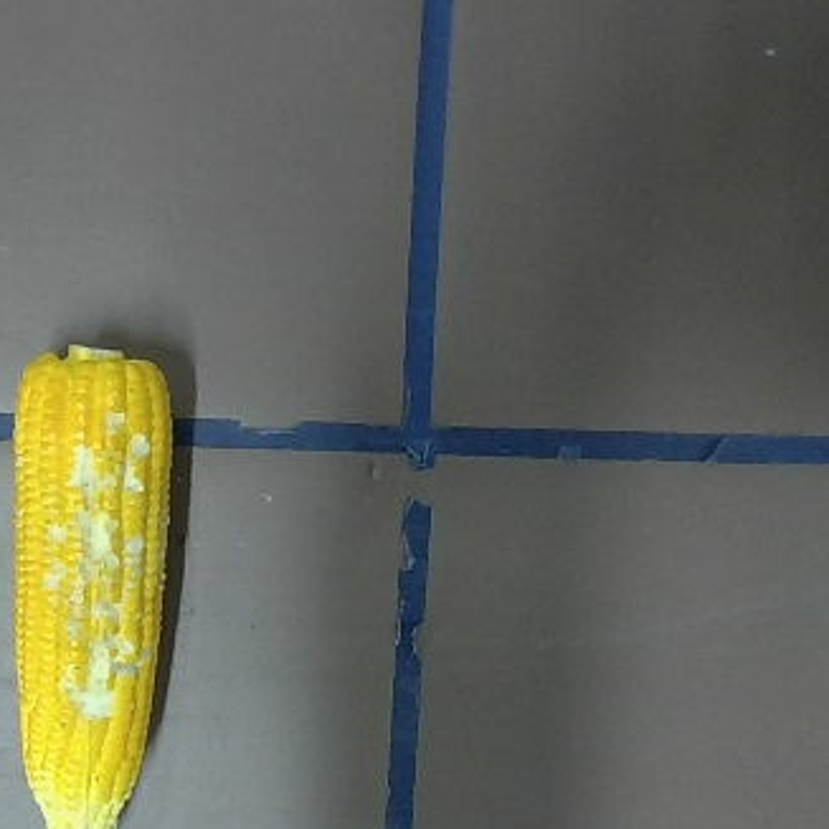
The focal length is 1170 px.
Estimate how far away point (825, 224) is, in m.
0.39
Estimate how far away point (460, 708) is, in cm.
42.5
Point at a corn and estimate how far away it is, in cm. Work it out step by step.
Pixel: (92, 406)
Edges: (16, 610), (160, 610)
Apparent size = 160 - 16 = 144 px
True size ≈ 4.7 cm
Distance = focal length × true size / apparent size = 1170 × 4.7 / 144 = 38.2 cm
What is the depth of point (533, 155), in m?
0.39
